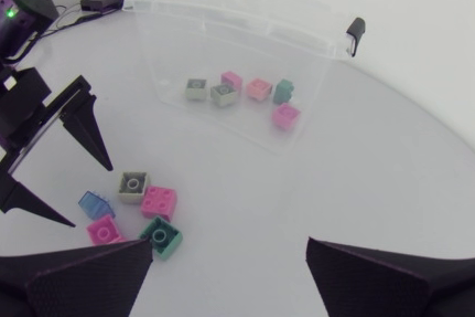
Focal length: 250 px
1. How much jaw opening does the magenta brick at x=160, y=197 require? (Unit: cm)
3.6 centimetres.
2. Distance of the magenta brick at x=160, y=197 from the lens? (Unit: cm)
26.2 centimetres.
